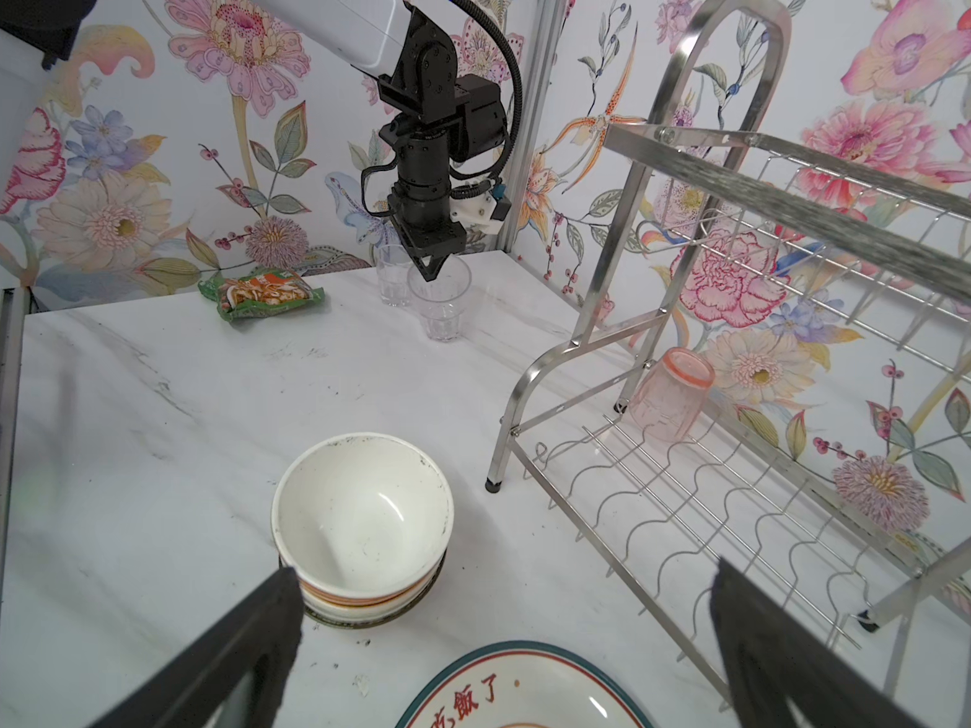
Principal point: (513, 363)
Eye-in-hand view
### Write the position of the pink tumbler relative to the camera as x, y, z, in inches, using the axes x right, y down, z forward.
(7.1, 2.0, 17.6)

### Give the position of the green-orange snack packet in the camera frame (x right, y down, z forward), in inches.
(-12.4, -2.8, 21.5)

